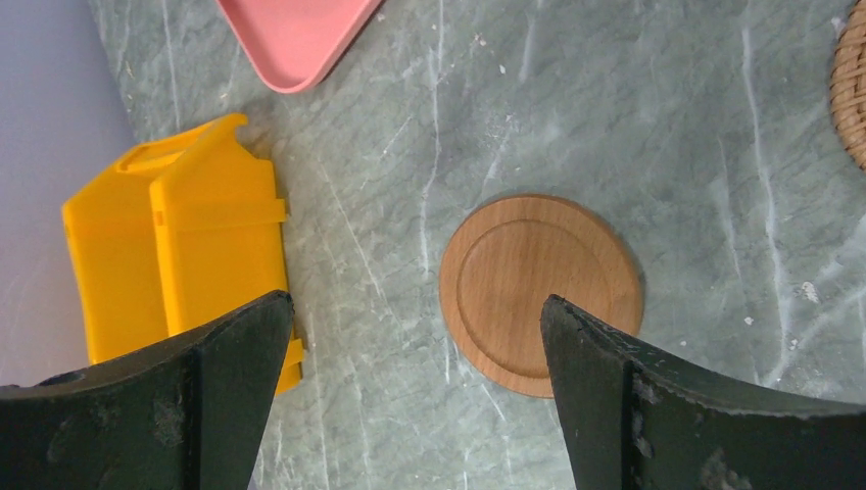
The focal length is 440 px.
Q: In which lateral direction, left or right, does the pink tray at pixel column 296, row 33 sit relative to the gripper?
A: left
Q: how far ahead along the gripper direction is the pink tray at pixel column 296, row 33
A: 0.171 m
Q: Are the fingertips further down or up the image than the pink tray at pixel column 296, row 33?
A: down
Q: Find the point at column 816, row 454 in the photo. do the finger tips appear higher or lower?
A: higher
